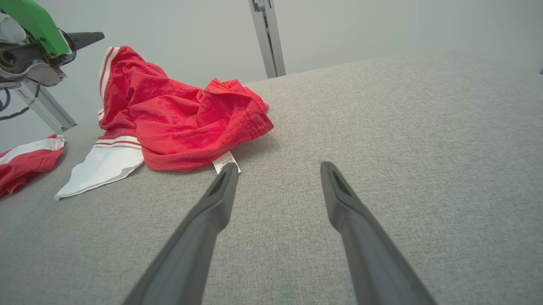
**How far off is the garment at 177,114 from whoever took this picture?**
13.6 inches.

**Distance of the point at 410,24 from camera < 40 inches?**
Yes.

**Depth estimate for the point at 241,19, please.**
27.3 inches.

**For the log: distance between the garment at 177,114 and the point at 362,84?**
12.2 inches.

